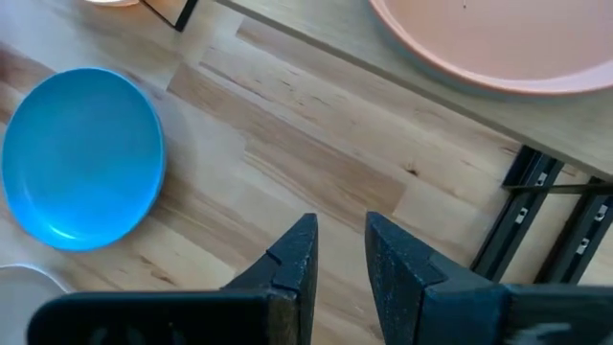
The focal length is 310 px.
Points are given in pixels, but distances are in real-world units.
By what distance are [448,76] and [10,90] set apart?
1.661 feet

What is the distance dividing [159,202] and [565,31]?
1.232 ft

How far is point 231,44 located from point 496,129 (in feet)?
0.943

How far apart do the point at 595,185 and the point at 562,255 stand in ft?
0.232

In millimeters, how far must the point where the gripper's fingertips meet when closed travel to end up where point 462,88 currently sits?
113

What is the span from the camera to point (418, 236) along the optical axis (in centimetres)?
30.9

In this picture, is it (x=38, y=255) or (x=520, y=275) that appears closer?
(x=520, y=275)

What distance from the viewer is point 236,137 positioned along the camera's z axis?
0.341 metres

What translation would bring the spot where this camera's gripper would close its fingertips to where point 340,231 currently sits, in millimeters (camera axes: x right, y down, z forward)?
(18, 42, 210)

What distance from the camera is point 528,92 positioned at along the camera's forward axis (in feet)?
0.486

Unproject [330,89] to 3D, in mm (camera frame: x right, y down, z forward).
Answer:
(19, -88, 329)

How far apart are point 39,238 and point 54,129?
0.126 m

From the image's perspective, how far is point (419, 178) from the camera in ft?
1.022

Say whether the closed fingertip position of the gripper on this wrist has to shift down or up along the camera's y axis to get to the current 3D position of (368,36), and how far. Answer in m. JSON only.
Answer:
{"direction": "up", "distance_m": 0.097}

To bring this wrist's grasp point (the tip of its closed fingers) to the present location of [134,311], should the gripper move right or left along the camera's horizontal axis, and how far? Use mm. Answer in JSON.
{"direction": "left", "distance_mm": 31}

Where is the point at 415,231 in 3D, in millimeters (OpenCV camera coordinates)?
(102, 59, 309)

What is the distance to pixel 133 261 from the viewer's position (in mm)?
349

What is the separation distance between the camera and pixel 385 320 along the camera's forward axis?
0.274ft

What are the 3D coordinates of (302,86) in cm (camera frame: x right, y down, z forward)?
(-1.1, -9.2, 33.3)

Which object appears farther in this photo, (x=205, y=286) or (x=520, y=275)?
(x=205, y=286)

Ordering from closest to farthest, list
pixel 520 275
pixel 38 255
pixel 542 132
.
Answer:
1. pixel 542 132
2. pixel 520 275
3. pixel 38 255

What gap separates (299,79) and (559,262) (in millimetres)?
303

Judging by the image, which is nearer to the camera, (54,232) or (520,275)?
(520,275)

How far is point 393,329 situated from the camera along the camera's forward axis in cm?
7.8

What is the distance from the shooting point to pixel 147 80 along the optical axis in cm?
36.0

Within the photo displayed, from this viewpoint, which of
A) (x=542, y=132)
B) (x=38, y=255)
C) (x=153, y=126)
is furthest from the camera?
(x=38, y=255)

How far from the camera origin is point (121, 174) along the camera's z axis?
352 millimetres
